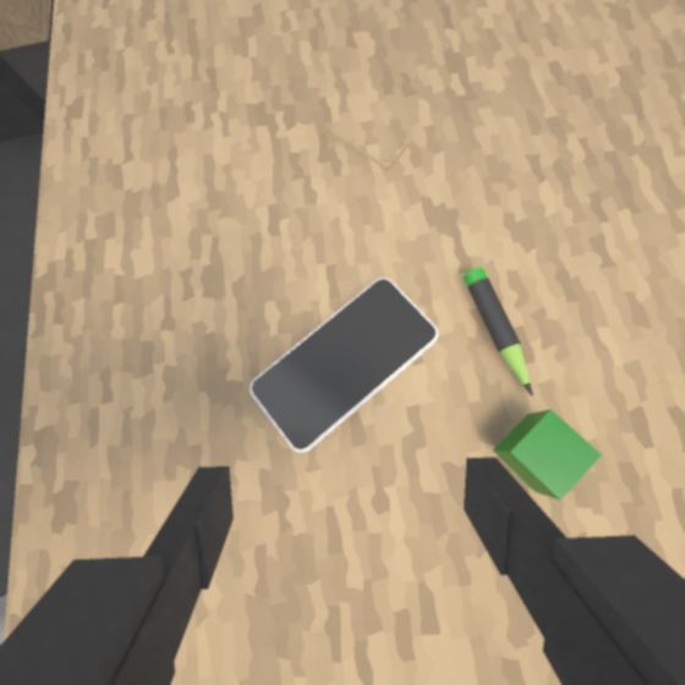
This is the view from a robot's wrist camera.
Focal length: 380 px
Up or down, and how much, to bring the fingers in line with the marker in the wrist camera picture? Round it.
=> 3 cm up
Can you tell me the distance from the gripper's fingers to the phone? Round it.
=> roughly 16 cm
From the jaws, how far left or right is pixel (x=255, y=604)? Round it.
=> 6 cm left
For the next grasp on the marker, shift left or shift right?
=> right
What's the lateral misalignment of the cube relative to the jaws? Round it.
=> 13 cm right
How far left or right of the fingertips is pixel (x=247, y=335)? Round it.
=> 7 cm left
